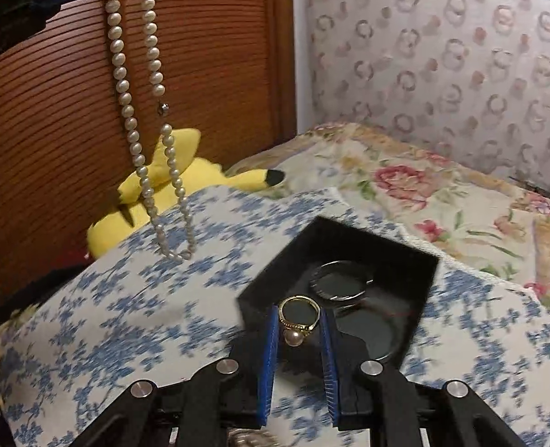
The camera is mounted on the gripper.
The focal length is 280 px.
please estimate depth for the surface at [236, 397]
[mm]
68 mm.
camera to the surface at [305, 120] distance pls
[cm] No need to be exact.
228 cm.
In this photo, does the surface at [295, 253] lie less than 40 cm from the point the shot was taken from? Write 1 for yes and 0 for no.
1
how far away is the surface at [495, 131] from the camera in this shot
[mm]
1367 mm.
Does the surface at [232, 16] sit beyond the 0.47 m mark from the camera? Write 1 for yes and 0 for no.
1
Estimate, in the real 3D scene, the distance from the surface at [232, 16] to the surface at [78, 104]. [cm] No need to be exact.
65 cm.
